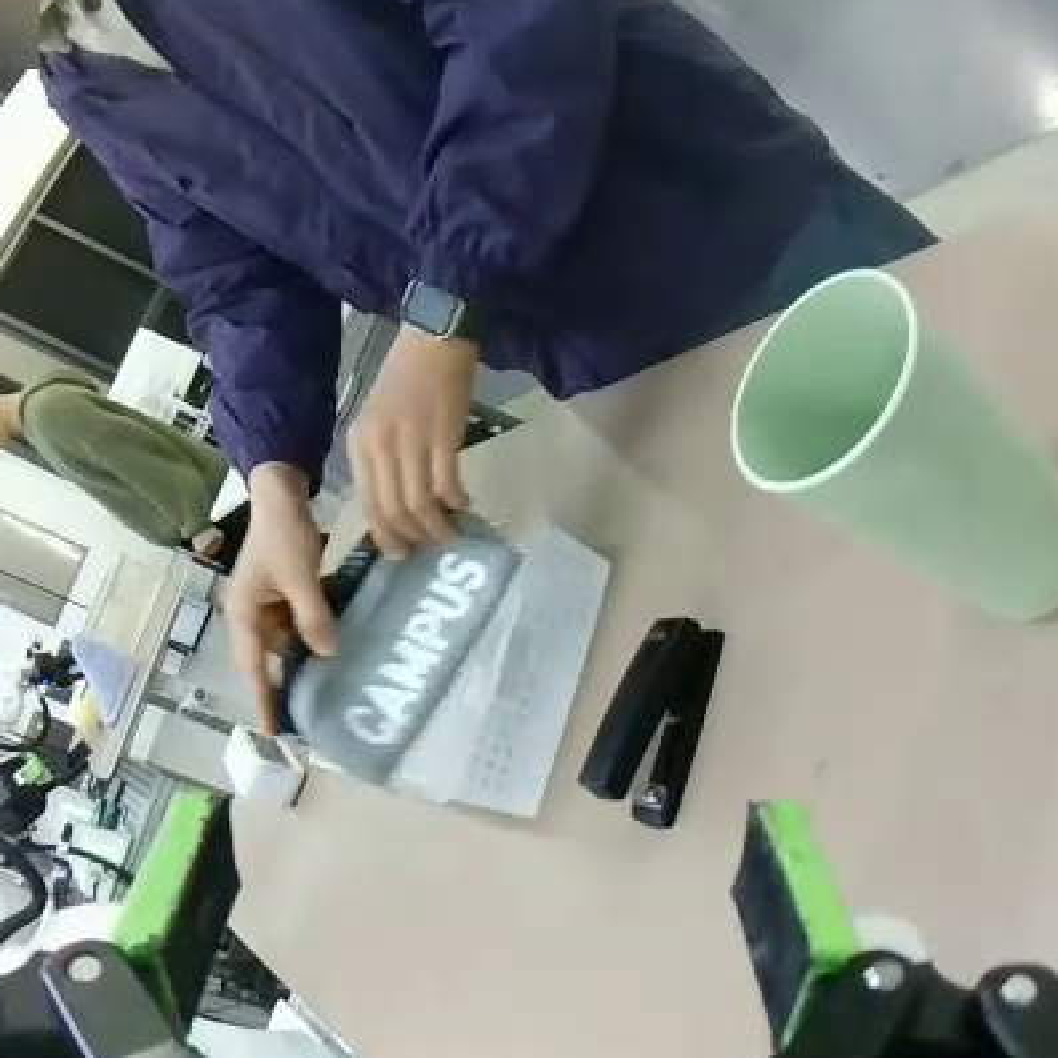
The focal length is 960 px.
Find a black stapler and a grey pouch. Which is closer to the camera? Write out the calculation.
Black stapler: pixel (659, 699), depth ≈ 51.9 cm
Grey pouch: pixel (411, 614), depth ≈ 60.9 cm
Depths: 51.9 < 60.9
Closer: black stapler
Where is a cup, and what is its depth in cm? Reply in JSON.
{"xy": [902, 486], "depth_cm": 29.7}
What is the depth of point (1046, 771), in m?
0.32
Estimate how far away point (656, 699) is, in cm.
51.9
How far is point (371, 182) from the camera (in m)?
0.69
